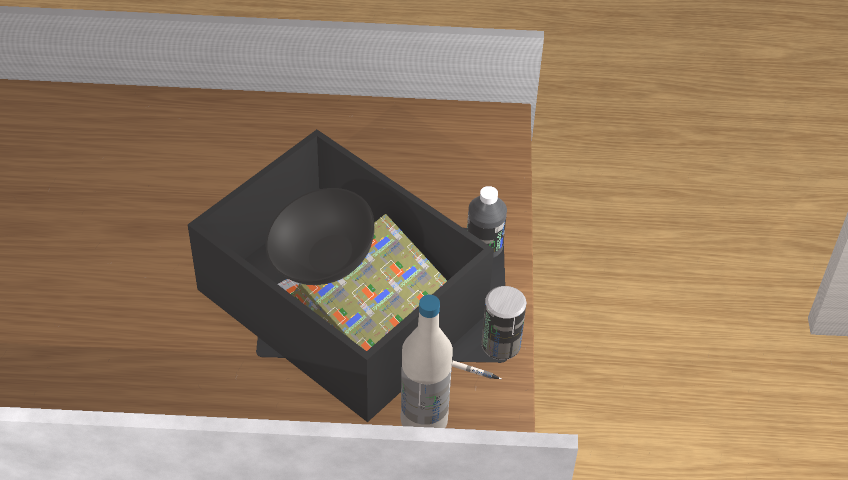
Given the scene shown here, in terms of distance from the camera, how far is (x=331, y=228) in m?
2.348

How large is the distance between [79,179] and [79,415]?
3.130 feet

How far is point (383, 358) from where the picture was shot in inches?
85.82

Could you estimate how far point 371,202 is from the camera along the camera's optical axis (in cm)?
244.5

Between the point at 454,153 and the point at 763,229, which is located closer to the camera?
the point at 454,153

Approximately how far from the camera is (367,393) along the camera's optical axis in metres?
2.204

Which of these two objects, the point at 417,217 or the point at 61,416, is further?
the point at 417,217

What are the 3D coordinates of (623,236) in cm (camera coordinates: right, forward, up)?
(48.2, 342.0, 0.8)

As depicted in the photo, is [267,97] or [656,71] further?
[656,71]

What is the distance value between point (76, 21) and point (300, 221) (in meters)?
0.654

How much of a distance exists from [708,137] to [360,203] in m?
1.594

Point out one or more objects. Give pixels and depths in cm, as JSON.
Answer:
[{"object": "pen", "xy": [474, 370], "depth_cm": 232.6}, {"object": "bottle", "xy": [488, 218], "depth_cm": 241.9}]

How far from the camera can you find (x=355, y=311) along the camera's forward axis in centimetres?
230.6

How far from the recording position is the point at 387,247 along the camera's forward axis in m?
2.372

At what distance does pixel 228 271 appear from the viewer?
7.542ft

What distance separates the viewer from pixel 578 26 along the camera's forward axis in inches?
154.25

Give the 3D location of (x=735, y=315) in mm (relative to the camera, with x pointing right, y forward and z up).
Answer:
(720, 3271, -174)

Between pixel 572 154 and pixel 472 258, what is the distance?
4.357 ft
